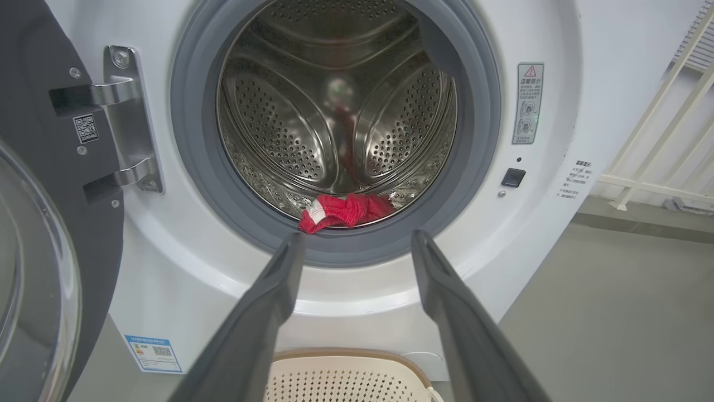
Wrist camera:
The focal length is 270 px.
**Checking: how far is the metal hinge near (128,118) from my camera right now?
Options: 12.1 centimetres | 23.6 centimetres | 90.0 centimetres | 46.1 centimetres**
23.6 centimetres

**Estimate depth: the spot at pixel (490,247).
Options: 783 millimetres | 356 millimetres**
356 millimetres

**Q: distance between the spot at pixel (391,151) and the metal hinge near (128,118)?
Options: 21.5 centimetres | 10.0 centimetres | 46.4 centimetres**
46.4 centimetres

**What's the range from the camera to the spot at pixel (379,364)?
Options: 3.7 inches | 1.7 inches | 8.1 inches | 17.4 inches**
17.4 inches

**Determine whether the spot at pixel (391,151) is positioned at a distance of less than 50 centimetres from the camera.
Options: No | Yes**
No

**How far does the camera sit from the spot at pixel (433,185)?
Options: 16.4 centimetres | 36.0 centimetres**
36.0 centimetres

